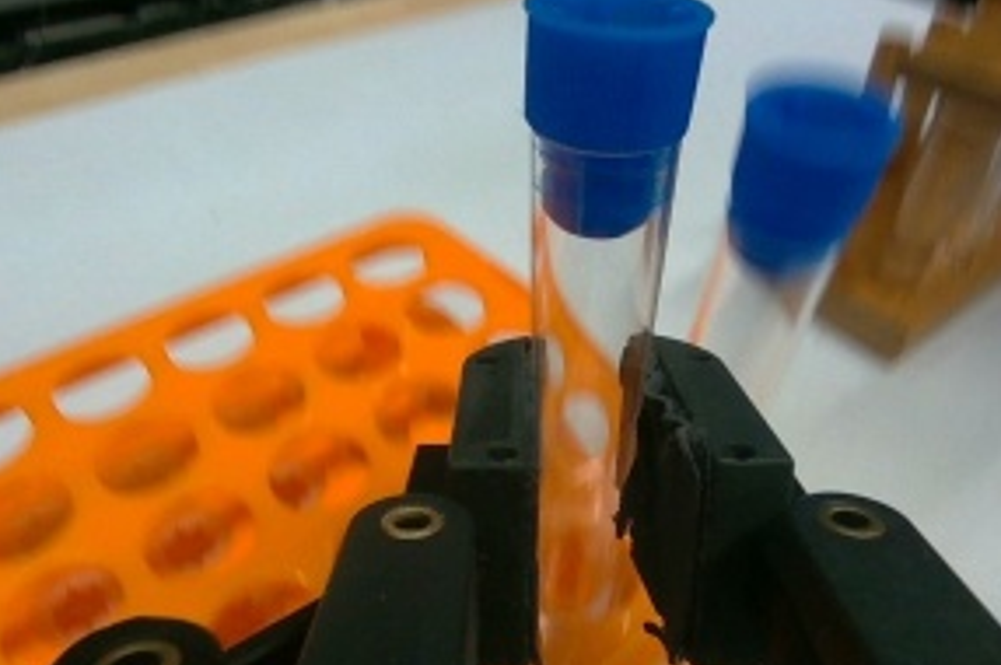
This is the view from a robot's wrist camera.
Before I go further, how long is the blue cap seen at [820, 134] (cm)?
about 2.1 cm

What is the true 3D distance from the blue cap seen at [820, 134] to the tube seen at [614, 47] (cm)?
about 3.6 cm

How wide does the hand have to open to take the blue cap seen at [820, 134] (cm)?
about 1.5 cm

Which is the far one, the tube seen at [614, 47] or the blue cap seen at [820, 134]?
the blue cap

